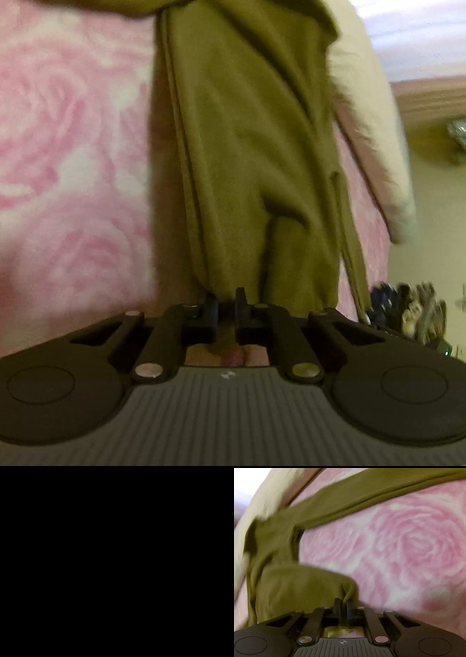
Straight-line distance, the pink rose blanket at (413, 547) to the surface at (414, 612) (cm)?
7.9 centimetres

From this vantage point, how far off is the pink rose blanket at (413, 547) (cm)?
15.2 centimetres

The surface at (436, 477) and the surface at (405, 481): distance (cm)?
5.9 centimetres

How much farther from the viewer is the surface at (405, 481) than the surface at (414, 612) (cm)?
3.2 centimetres

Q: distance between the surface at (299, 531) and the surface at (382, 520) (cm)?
19.6 centimetres

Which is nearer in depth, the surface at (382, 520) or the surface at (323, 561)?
the surface at (382, 520)

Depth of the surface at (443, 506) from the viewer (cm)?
13.7 centimetres

